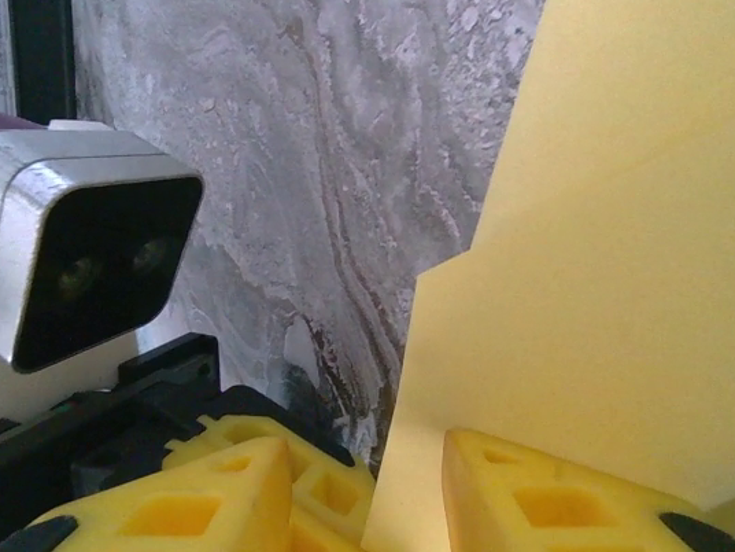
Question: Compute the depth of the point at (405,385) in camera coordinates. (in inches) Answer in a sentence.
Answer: The depth of the point at (405,385) is 4.1 in.

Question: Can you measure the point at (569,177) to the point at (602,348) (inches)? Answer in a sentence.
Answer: The segment joining the point at (569,177) and the point at (602,348) has a length of 1.0 in.

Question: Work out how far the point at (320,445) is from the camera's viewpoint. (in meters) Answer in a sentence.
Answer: Relative to the camera, the point at (320,445) sits at a depth of 0.138 m.

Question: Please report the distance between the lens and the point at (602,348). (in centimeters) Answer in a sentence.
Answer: The range from the camera to the point at (602,348) is 7.3 cm.

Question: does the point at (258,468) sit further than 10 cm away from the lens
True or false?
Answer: False.

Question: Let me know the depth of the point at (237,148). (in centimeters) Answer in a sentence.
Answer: The point at (237,148) is at a depth of 18.4 cm.

